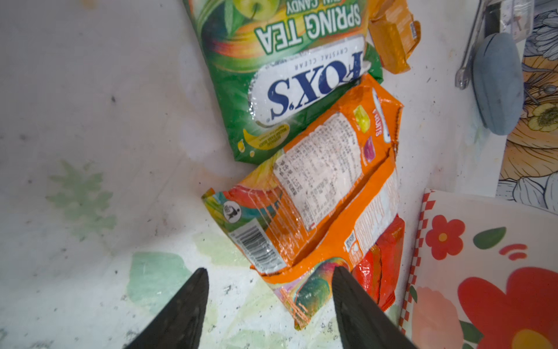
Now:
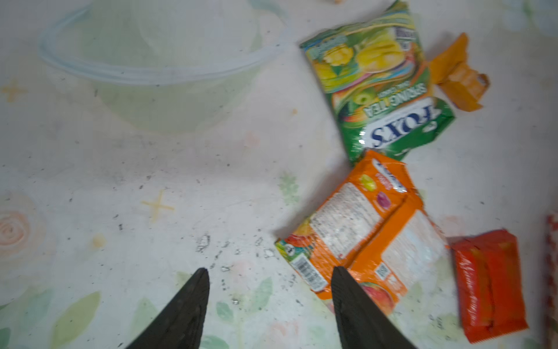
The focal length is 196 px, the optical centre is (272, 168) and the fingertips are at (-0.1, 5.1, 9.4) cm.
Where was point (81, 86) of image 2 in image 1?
out of view
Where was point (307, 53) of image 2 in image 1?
out of view
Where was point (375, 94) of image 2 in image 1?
[281, 3]
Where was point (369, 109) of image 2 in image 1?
[267, 34]
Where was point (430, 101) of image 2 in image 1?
[362, 44]
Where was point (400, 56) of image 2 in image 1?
out of view
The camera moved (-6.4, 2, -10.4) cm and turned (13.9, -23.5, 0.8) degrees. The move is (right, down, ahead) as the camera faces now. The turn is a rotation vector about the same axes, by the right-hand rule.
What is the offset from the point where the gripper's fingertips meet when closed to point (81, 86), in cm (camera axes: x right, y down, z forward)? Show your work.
Same point in image 1: out of view, so can't triangulate
Depth ≈ 21.0 cm
Right of the camera ≈ -20.4 cm
Down from the camera ≈ -8.1 cm
Offset = (right, down, depth) − fingertips = (-20.4, -8.1, 21.0) − (-0.1, 5.1, 9.4) = (-20.3, -13.2, 11.6) cm
Between the fingers? no
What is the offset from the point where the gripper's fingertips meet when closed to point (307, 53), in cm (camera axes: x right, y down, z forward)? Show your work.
Same point in image 1: out of view, so can't triangulate
Depth ≈ 22.3 cm
Right of the camera ≈ 4.0 cm
Down from the camera ≈ -12.2 cm
Offset = (right, down, depth) − fingertips = (4.0, -12.2, 22.3) − (-0.1, 5.1, 9.4) = (4.1, -17.3, 12.9) cm
Between the fingers? no
